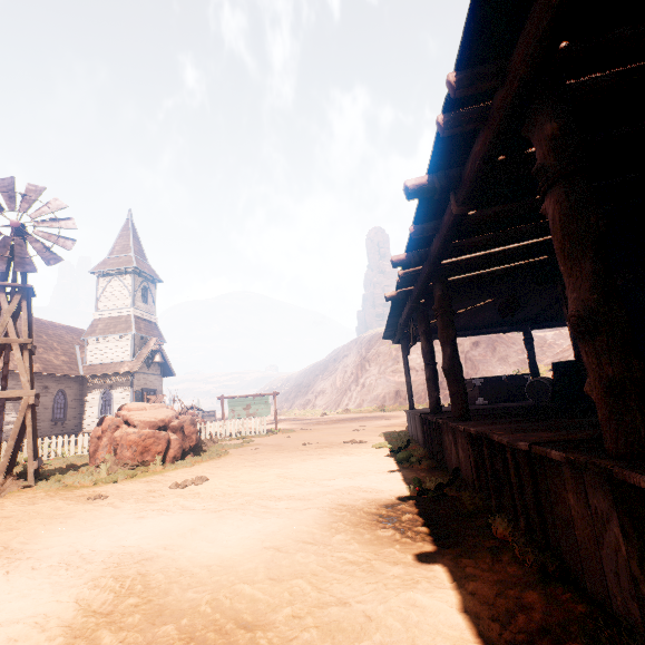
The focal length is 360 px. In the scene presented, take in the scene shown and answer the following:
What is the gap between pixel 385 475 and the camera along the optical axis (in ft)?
22.2

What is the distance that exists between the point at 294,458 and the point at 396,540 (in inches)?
266

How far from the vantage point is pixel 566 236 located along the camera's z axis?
238 centimetres

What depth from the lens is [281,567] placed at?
3.26 meters

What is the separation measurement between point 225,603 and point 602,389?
3.07 m

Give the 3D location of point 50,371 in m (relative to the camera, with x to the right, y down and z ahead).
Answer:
(-18.24, 3.33, 23.99)

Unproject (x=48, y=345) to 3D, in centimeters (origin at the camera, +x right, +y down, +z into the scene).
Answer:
(-2052, 179, 2680)

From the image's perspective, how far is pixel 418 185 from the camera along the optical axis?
12.0 feet

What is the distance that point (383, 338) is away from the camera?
13410mm

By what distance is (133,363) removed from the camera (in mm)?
26688

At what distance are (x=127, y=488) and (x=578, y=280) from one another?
8.92m

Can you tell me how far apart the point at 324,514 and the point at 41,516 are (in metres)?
4.99

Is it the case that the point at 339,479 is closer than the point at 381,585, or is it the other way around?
the point at 381,585

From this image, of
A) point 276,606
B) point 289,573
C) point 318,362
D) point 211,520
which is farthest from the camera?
point 318,362

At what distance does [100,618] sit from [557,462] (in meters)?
3.64

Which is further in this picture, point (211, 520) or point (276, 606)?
point (211, 520)

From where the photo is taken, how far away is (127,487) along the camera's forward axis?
7.85 meters

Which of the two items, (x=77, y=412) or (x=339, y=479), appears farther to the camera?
(x=77, y=412)

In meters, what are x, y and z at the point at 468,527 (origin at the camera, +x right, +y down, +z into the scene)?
(1.57, 2.21, 3.80)

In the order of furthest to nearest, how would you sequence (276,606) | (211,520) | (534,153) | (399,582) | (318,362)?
(318,362), (211,520), (534,153), (399,582), (276,606)

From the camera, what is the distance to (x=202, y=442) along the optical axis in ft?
42.2

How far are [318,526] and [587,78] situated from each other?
508cm

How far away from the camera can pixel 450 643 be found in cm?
206
